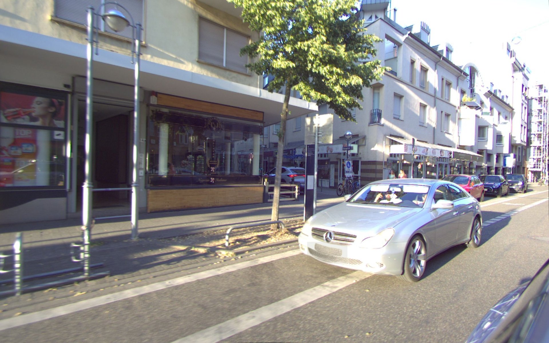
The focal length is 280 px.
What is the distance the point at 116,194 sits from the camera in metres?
10.9

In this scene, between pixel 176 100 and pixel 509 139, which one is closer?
pixel 176 100

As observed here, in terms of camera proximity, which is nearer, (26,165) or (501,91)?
(26,165)

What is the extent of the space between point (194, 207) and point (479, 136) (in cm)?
3292

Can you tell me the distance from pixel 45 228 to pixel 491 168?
43850 mm

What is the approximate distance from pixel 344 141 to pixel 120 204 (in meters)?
13.6

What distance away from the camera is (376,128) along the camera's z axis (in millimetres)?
17509

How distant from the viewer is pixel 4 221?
671 centimetres

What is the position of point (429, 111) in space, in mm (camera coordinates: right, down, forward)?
(12396, -4235, 22107)

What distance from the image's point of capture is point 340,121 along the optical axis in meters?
20.6

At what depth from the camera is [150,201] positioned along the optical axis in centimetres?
877

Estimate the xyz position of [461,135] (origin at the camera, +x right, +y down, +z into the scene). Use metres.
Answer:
(17.99, -3.02, 26.78)

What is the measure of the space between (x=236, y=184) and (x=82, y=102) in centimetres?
559

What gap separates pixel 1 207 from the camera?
6.66 m

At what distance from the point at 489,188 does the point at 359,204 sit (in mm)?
18589

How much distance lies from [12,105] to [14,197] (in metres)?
2.13

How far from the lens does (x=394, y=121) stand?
18678 millimetres

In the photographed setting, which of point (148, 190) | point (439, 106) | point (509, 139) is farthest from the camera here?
point (509, 139)

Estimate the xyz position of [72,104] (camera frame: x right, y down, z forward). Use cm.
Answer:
(-643, -199, 921)

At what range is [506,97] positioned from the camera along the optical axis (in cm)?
3879

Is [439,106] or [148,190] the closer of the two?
[148,190]

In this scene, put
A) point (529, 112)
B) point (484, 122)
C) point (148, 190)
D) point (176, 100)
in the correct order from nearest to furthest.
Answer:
1. point (148, 190)
2. point (176, 100)
3. point (484, 122)
4. point (529, 112)

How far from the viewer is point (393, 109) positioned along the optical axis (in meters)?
18.6
